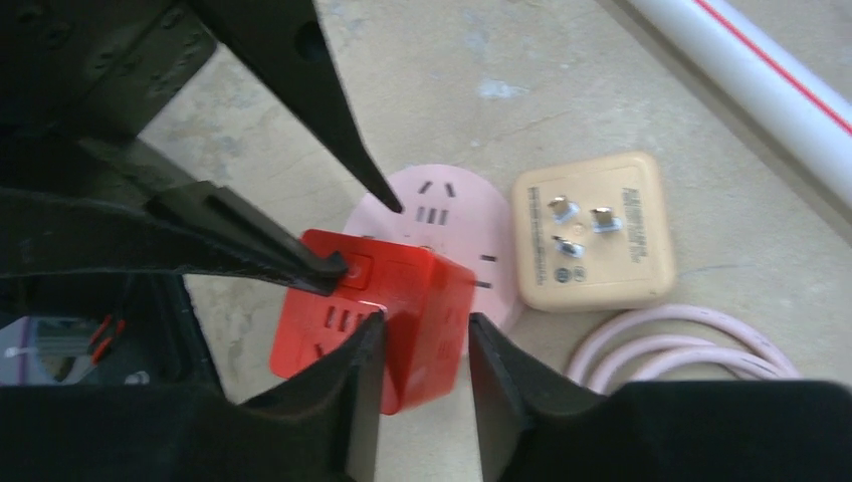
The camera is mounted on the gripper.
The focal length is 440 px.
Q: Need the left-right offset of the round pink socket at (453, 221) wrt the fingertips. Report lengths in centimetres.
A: Roughly 1.2 cm right for the round pink socket at (453, 221).
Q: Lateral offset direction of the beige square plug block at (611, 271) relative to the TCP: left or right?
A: I'd say right.
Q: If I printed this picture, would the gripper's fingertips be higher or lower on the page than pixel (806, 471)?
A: The gripper's fingertips are higher in the picture.
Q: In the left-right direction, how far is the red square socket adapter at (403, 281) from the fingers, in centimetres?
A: It's 0.9 cm left.
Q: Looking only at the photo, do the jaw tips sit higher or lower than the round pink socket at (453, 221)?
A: In the photo, the jaw tips appear lower than the round pink socket at (453, 221).
